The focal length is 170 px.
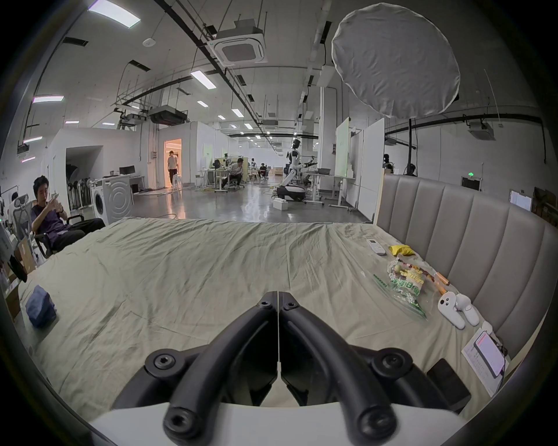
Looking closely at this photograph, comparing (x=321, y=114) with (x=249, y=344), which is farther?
(x=321, y=114)

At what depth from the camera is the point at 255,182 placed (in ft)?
22.448

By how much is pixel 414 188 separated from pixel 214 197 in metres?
4.586

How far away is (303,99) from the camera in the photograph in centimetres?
565.8

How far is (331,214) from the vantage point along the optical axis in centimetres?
309.5

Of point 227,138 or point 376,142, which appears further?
point 227,138

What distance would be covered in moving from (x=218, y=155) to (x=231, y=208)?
485.5 centimetres

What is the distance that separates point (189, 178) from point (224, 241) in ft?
22.349

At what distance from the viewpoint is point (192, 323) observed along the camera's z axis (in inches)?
11.66

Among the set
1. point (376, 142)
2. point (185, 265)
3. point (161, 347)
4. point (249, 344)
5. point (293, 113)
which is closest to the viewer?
point (249, 344)

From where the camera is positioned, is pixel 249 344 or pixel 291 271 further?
pixel 291 271

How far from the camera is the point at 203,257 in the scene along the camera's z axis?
22.36 inches

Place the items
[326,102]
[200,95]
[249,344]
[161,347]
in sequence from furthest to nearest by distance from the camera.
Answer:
[200,95] > [326,102] > [161,347] > [249,344]

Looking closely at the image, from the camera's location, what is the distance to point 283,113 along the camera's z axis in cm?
666.9

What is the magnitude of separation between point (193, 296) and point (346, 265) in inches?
19.92

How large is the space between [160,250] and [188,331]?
44.8cm

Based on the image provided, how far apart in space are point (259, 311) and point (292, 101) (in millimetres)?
8155

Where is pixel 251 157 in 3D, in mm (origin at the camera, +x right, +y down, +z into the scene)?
(-1205, -2874, 6824)

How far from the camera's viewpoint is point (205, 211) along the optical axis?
10.515ft

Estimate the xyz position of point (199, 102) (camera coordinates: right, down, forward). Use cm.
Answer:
(-348.1, -526.8, 539.0)

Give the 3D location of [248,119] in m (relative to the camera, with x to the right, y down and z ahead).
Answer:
(-1.455, -4.942, 6.758)

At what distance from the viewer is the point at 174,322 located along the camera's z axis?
0.285 m

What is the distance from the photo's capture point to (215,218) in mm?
2792
